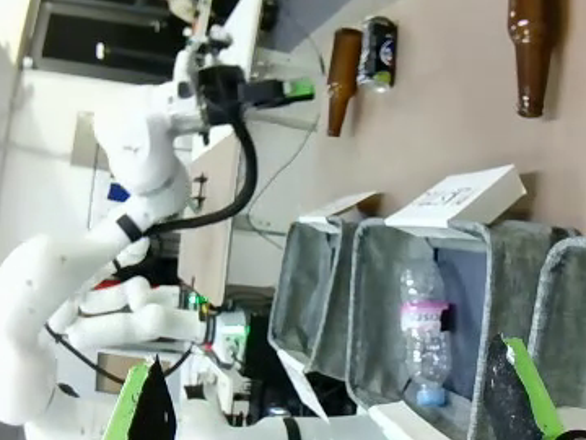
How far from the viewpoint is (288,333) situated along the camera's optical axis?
102.9 cm

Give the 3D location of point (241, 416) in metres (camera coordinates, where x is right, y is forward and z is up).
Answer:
(-0.187, 2.068, -0.708)

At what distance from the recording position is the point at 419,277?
0.69 metres

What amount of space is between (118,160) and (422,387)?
529 mm

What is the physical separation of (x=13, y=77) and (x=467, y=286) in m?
5.75

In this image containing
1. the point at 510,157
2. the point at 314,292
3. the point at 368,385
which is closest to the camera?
the point at 510,157

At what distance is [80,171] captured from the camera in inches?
225.96

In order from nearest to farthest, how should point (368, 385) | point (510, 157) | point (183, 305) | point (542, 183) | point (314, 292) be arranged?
1. point (542, 183)
2. point (510, 157)
3. point (368, 385)
4. point (314, 292)
5. point (183, 305)

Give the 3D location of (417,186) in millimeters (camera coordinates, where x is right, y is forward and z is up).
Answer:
(169, 796, 46)

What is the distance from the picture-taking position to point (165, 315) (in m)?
2.12

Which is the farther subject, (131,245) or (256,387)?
(256,387)

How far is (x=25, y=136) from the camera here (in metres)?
5.51

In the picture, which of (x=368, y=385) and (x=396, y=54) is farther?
(x=396, y=54)

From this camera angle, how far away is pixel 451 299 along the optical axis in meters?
0.67

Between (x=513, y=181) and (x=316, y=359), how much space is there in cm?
37.0

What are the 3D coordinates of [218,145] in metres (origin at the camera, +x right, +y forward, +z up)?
(-0.299, 2.377, 0.299)

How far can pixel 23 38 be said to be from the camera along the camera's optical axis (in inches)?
205.99

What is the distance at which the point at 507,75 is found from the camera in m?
0.62

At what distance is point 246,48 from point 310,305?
134.0cm

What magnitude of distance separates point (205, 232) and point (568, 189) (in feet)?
6.41

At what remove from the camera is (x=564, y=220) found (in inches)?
20.26

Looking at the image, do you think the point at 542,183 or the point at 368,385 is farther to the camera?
the point at 368,385

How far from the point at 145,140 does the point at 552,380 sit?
0.64 meters
